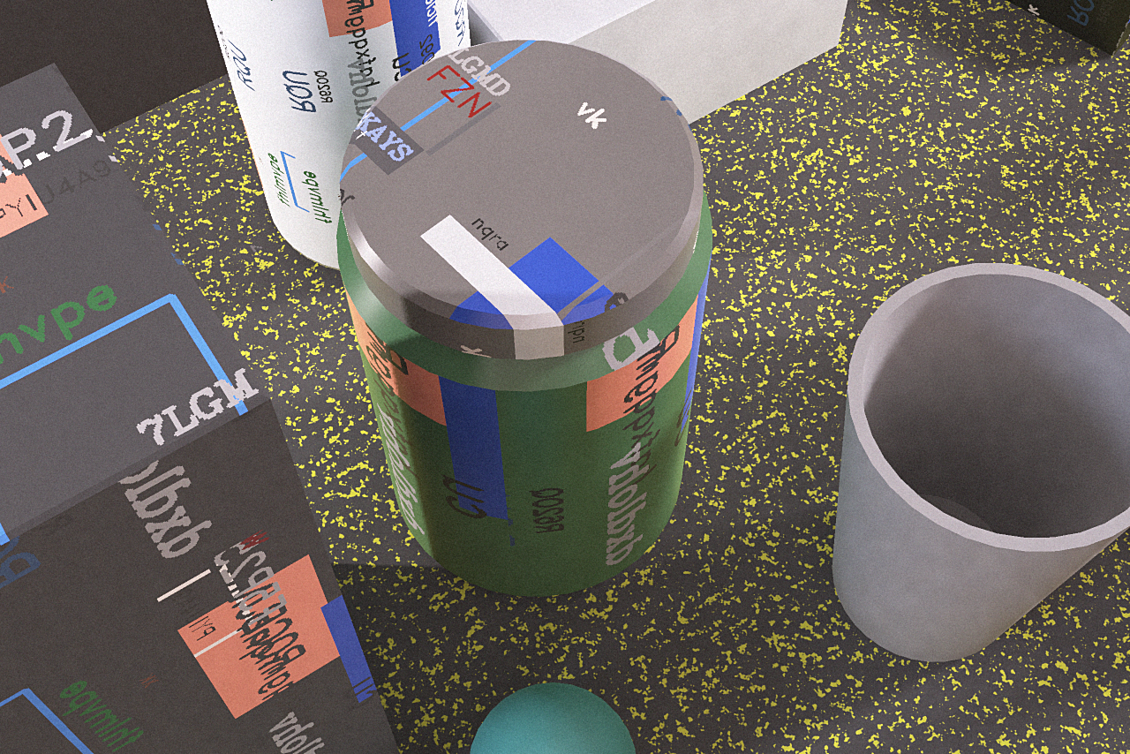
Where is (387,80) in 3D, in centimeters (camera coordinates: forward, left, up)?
(37.4, 4.5, 7.4)

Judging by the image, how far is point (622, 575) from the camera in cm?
39.8

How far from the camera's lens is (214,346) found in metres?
0.205

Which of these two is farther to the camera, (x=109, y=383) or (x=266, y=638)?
(x=266, y=638)

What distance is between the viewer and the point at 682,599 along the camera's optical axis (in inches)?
15.54

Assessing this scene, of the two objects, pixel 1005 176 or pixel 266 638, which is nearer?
pixel 266 638

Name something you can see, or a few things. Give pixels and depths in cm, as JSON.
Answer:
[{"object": "cup", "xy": [983, 447], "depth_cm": 38.2}]

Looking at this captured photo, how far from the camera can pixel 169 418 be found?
0.653ft

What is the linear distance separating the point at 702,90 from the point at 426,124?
179 mm

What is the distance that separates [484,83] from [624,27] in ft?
0.386

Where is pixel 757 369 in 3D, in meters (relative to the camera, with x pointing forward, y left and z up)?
(0.430, -0.056, 0.002)

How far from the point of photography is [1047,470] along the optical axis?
14.48 inches

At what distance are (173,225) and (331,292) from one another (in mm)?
56

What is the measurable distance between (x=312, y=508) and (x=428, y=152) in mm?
142

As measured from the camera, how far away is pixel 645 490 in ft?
1.179

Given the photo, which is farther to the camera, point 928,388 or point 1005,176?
point 1005,176

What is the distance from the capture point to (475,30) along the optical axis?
42.0cm

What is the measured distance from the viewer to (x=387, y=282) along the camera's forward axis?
28.7cm
